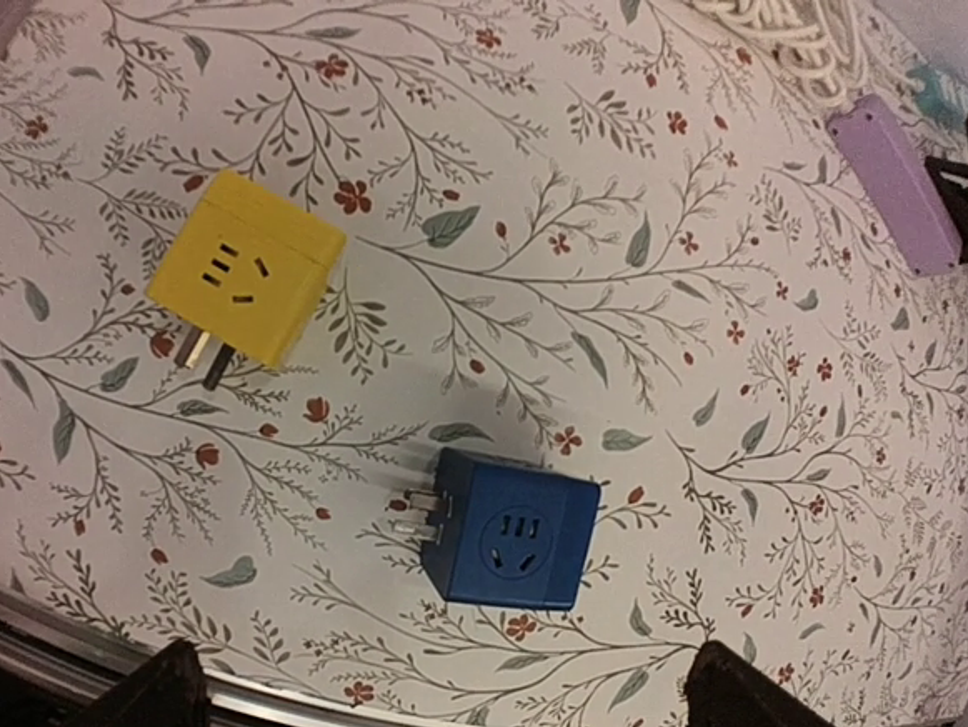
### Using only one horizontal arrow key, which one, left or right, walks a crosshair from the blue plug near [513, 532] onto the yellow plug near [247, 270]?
Left

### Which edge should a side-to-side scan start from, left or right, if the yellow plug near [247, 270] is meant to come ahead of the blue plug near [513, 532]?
Left

